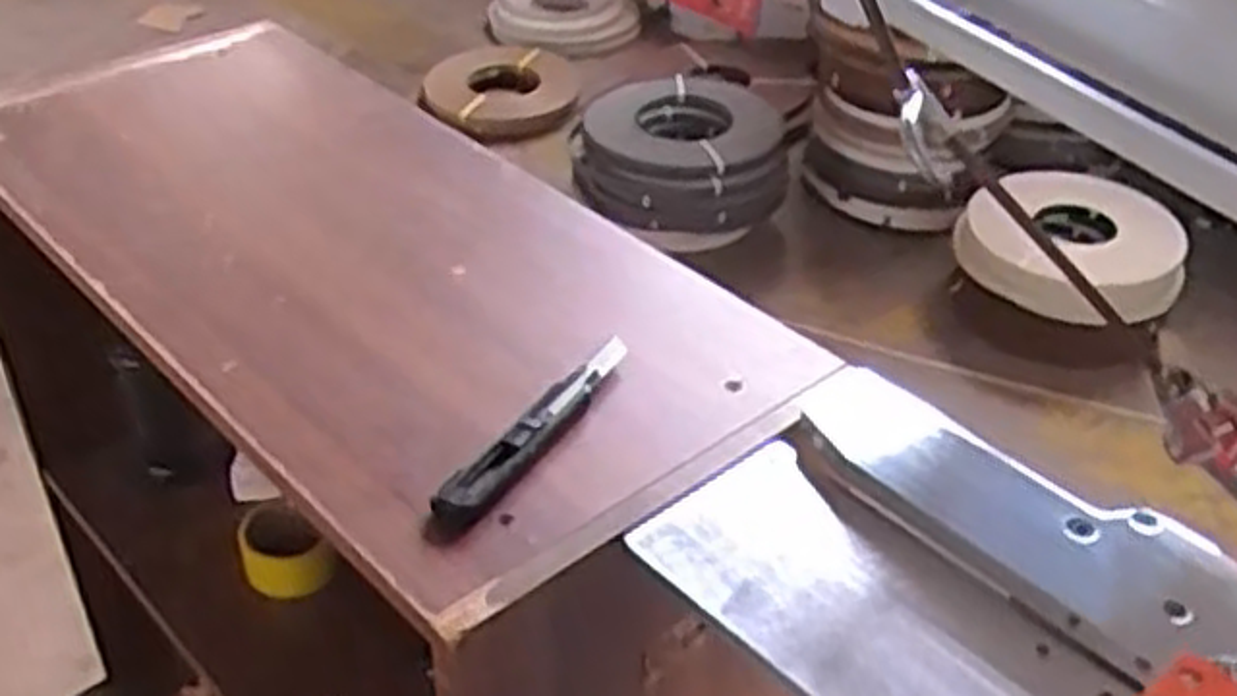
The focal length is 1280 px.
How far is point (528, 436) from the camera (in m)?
0.802
